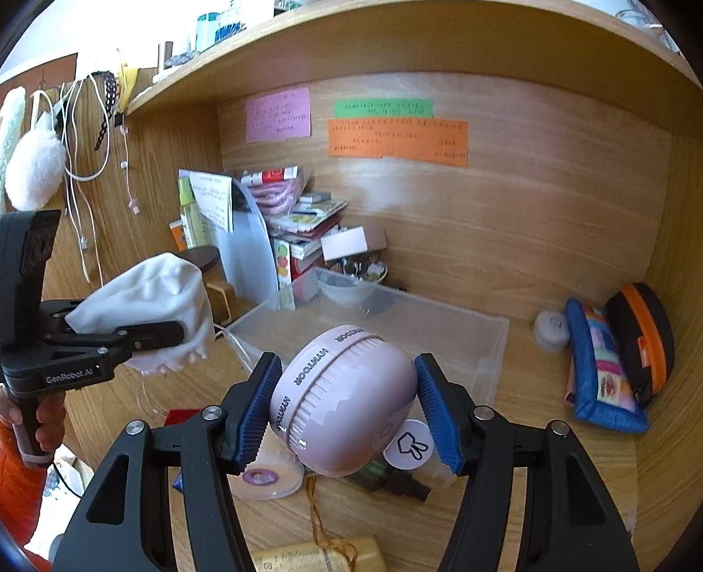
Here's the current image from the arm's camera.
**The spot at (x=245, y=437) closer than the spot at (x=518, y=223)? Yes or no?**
yes

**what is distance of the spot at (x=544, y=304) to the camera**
Close to 346 mm.

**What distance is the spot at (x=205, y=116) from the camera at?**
The depth is 418 mm.

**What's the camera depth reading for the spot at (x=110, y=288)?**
Its depth is about 132 mm.

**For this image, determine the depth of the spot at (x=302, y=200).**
About 399 mm.

